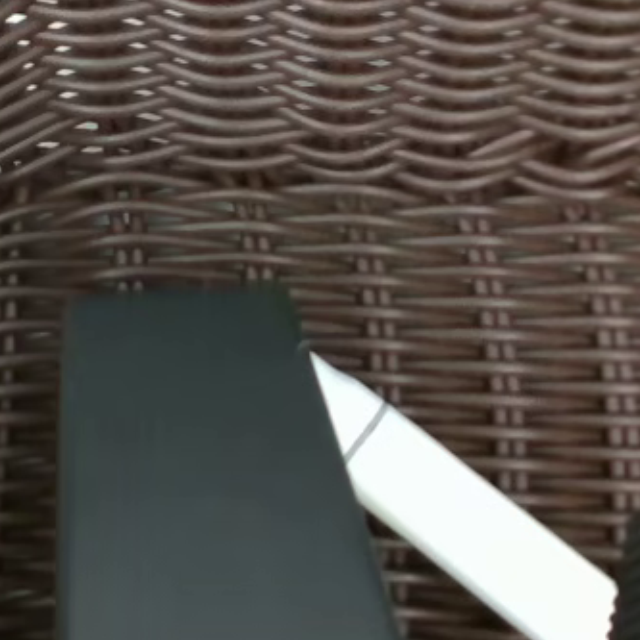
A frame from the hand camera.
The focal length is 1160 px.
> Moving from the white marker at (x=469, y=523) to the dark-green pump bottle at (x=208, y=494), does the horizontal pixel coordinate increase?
No
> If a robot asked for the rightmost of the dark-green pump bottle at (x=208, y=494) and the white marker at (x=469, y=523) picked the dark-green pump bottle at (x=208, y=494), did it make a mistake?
Yes
